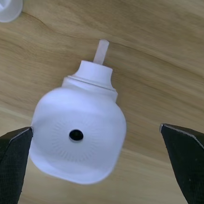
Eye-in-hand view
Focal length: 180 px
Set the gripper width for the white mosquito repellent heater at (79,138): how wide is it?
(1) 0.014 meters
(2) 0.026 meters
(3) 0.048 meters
(3)
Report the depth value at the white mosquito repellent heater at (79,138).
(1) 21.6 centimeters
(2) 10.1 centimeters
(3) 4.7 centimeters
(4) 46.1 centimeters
(2)
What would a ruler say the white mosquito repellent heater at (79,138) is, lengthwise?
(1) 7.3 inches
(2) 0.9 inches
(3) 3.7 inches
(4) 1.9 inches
(3)
